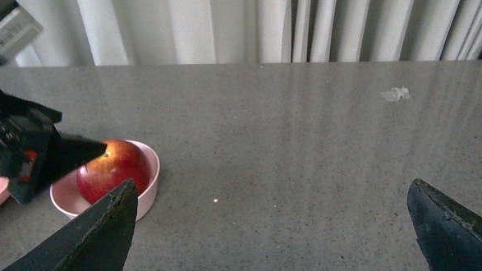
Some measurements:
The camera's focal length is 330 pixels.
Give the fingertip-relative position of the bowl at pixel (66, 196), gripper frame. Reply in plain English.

It's 205 mm left, 186 mm down and 186 mm forward.

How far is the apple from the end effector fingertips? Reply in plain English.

Roughly 280 mm.

